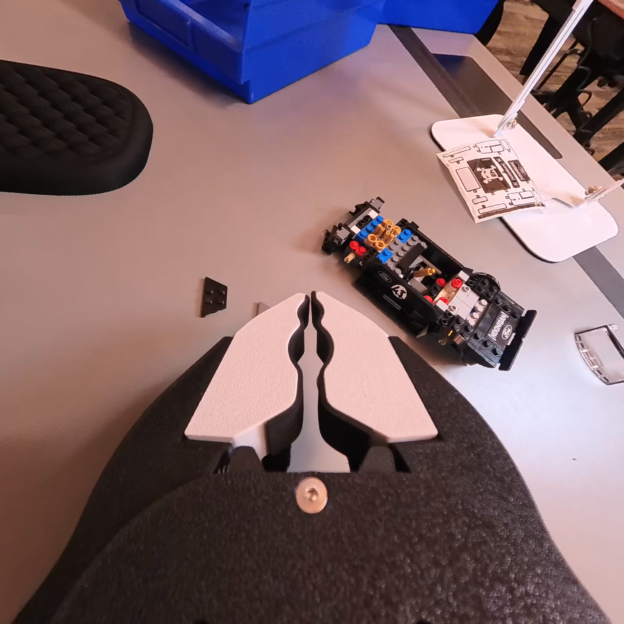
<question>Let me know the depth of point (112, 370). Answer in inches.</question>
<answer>6.2 inches.</answer>
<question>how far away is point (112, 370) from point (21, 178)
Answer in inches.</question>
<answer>6.1 inches.</answer>
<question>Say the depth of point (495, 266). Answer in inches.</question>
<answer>10.1 inches.</answer>
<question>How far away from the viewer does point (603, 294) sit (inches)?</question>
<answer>10.7 inches.</answer>
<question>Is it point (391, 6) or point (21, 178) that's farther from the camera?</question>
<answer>Point (391, 6).</answer>
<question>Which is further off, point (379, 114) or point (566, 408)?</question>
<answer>Point (379, 114).</answer>
